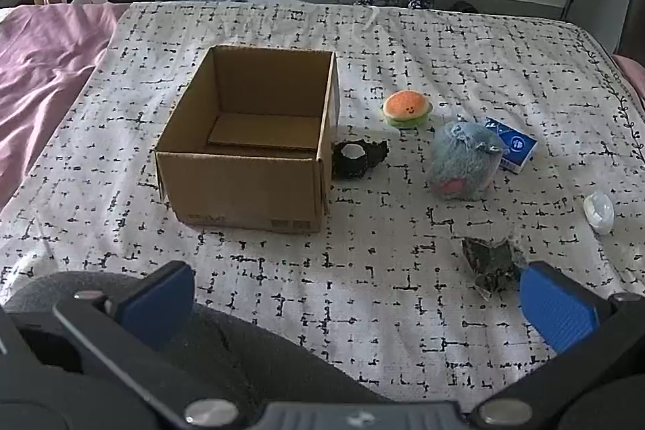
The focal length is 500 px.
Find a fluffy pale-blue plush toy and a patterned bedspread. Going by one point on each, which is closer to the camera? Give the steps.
Fluffy pale-blue plush toy: pixel (465, 155), depth ~ 49.5 cm
Patterned bedspread: pixel (378, 293), depth ~ 44.1 cm
Depths: 44.1 < 49.5
Closer to the camera: patterned bedspread
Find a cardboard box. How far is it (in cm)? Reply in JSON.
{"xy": [224, 171], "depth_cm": 41.8}
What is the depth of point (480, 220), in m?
0.512
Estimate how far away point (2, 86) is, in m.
0.612
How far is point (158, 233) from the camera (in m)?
0.457
